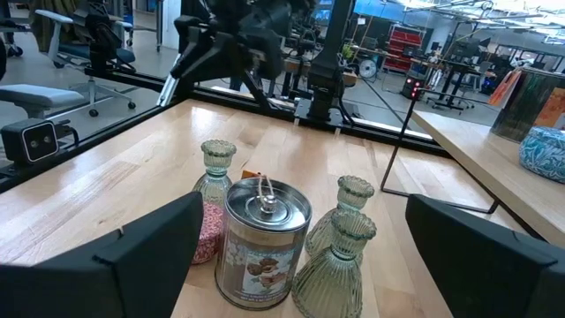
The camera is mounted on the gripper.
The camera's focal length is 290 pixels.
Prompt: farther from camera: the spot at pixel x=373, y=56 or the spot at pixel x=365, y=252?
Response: The spot at pixel x=373, y=56

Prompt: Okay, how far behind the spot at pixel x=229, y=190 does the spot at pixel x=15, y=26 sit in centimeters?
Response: 253.2 cm

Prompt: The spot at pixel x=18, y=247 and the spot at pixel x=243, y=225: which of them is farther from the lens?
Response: The spot at pixel x=18, y=247

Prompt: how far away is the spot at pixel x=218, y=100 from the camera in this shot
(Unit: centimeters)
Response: 75.0 cm

